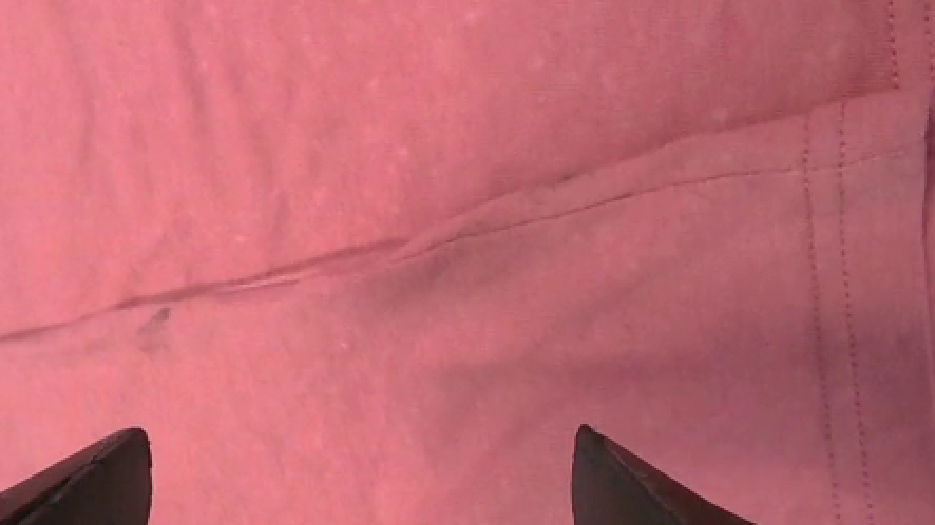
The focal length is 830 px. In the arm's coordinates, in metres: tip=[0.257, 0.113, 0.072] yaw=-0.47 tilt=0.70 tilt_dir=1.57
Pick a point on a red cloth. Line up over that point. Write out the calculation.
Red cloth: pixel (85, 142)
Going straight down, the gripper lands at: (455, 361)
Offset right in the picture ≈ -0.105 m
Offset up in the picture ≈ 0.052 m
Picture right, in the arm's axes = (cos(yaw), sin(yaw)) = (cos(-0.47), sin(-0.47)) = (0.892, -0.453)
Picture up, in the arm's axes = (-sin(yaw), cos(yaw)) = (0.453, 0.892)
Move = offset right × picture right + offset up × picture up = -0.105 × (0.892, -0.453) + 0.052 × (0.453, 0.892) = (-0.070, 0.094) m
Target = tip + move = (0.257, 0.113) + (-0.070, 0.094) = (0.187, 0.207) m
Distance to move = √((-0.070)² + 0.094²) = 0.117 m
Lined up to begin with (within 0.02 m)? 0.117 ≥ 0.02, so no
